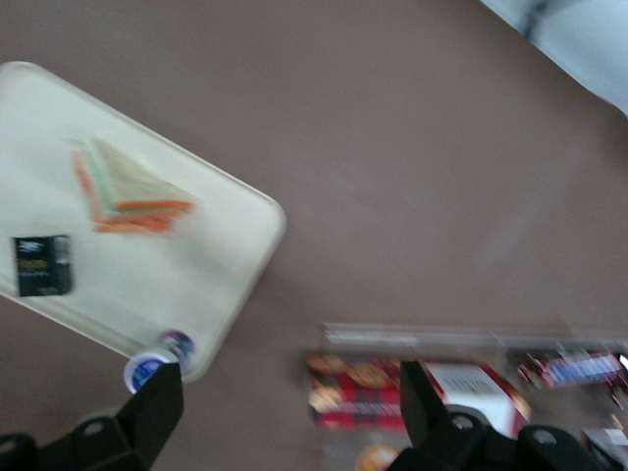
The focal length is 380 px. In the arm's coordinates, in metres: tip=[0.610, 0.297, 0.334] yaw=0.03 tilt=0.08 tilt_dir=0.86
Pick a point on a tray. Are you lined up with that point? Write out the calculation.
Tray: pixel (142, 285)
Where the gripper would land: (298, 259)
Offset right in the image ≈ -0.198 m
Offset up in the image ≈ -0.026 m
Image right, in the arm's axes = (cos(yaw), sin(yaw)) = (cos(0.03), sin(0.03)) = (1.000, 0.030)
Image up, in the arm's axes = (-sin(yaw), cos(yaw)) = (-0.030, 1.000)
Move = offset right · image right + offset up · image up = -0.198 · (1.000, 0.030) + (-0.026) · (-0.030, 1.000) = (-0.197, -0.032) m
Target = tip + move = (0.610, 0.297) + (-0.197, -0.032) = (0.413, 0.265) m
Distance to move = √((-0.197)² + (-0.032)²) = 0.200 m
Lined up (within 0.02 m)? 0.200 ≥ 0.02, so no
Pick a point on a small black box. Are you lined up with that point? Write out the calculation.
Small black box: pixel (42, 257)
Where the gripper would land: (298, 259)
Offset right in the image ≈ -0.305 m
Offset up in the image ≈ 0.015 m
Image right, in the arm's axes = (cos(yaw), sin(yaw)) = (cos(0.03), sin(0.03)) = (1.000, 0.030)
Image up, in the arm's axes = (-sin(yaw), cos(yaw)) = (-0.030, 1.000)
Move = offset right · image right + offset up · image up = -0.305 · (1.000, 0.030) + 0.015 · (-0.030, 1.000) = (-0.305, 0.006) m
Target = tip + move = (0.610, 0.297) + (-0.305, 0.006) = (0.305, 0.303) m
Distance to move = √((-0.305)² + 0.006²) = 0.305 m
Lined up (within 0.02 m)? 0.305 ≥ 0.02, so no
